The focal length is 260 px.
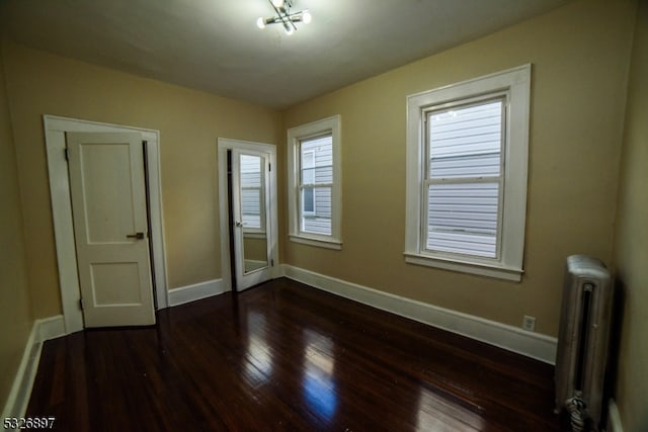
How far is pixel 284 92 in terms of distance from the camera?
3441 mm

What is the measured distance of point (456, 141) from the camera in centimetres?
252

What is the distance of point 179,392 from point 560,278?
9.48 feet

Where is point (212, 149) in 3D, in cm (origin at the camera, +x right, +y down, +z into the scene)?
(-147, -88, 348)

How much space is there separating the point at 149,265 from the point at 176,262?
1.66ft

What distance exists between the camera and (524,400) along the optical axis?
1716 millimetres

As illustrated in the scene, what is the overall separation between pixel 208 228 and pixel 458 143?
312 cm

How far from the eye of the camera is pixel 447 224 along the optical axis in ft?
8.66

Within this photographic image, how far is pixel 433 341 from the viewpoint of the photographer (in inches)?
94.8

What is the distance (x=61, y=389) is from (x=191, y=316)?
3.85ft

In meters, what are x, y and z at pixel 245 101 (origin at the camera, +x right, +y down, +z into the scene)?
(-1.11, -1.62, 3.75)

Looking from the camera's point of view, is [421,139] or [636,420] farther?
[421,139]

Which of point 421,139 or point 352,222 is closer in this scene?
point 421,139

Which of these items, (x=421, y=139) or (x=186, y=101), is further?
(x=186, y=101)

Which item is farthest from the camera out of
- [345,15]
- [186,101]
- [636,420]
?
[186,101]

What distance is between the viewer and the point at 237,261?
3699 mm

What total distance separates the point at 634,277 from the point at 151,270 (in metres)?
3.95

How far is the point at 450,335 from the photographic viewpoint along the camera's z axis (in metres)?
2.51

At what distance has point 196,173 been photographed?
338 centimetres

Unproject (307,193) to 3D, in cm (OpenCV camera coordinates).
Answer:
(-25, -34, 399)

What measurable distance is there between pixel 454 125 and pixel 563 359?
1.97 meters

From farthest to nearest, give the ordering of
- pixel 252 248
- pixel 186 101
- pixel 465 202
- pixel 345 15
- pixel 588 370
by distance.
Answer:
pixel 252 248 → pixel 186 101 → pixel 465 202 → pixel 345 15 → pixel 588 370

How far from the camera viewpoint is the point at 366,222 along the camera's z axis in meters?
3.20
